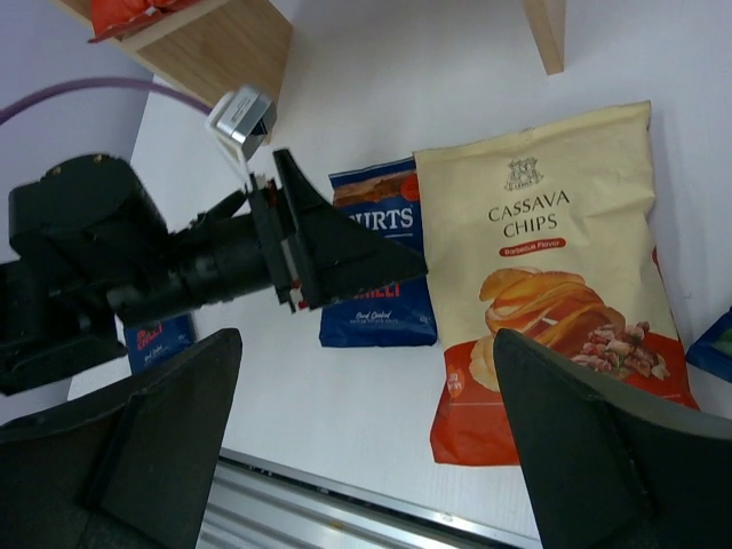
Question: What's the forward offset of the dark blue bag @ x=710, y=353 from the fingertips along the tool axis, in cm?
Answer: Around 7.0cm.

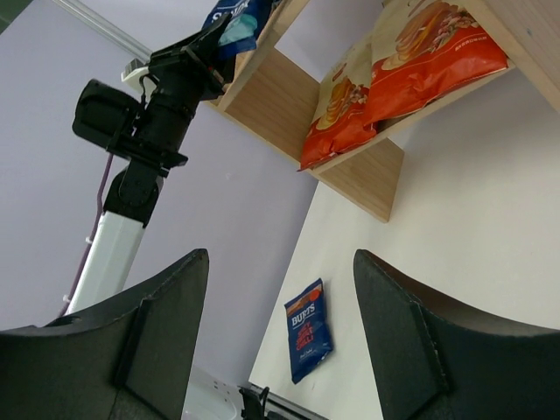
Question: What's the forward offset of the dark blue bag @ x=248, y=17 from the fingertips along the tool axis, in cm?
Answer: Around 36.0cm.

